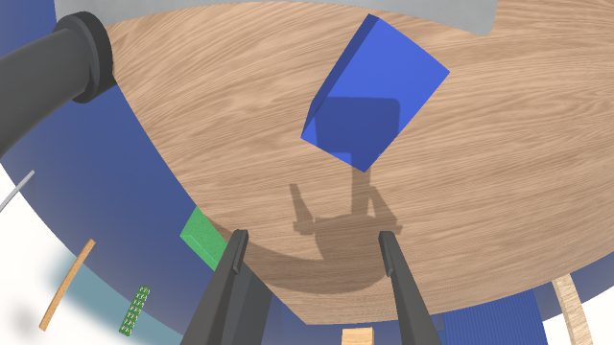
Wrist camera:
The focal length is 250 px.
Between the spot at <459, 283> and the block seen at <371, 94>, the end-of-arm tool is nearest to the block seen at <371, 94>.
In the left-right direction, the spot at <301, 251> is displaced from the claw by 1.2 centimeters left.
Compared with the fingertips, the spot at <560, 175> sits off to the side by 26.1 centimeters right.
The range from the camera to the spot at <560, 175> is 17.2 centimeters.
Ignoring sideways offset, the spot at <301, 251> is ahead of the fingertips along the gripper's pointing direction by 11.5 centimeters.
